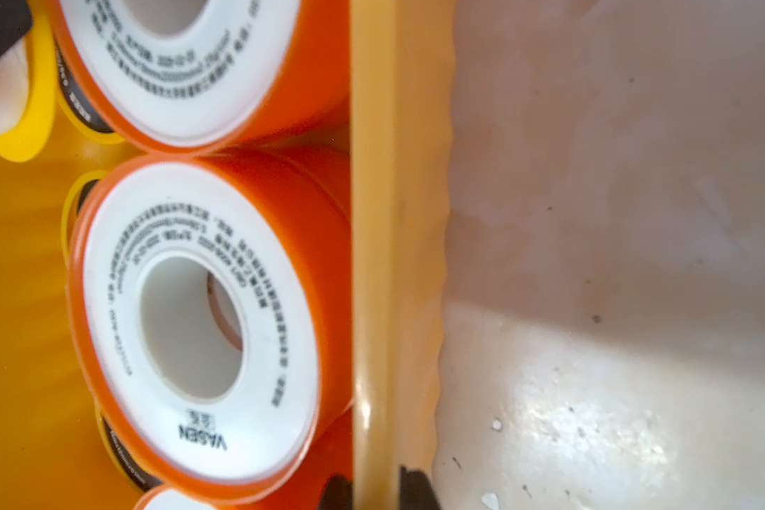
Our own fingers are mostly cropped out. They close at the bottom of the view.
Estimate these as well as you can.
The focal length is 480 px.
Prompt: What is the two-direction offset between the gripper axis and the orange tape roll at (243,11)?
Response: 2.5 centimeters to the left, 8.3 centimeters up

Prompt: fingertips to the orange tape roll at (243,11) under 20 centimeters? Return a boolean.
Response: true

